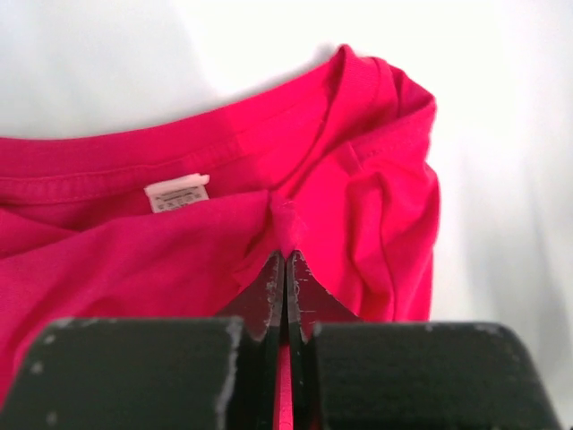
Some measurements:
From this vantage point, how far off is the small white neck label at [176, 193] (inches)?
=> 6.3
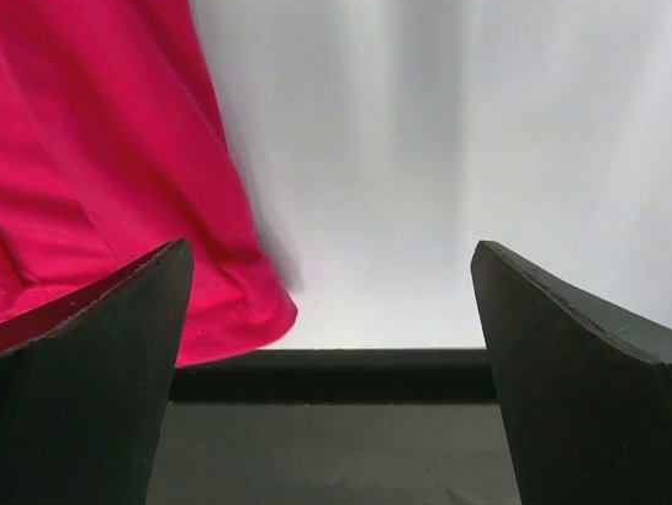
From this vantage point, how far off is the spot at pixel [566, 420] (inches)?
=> 3.6
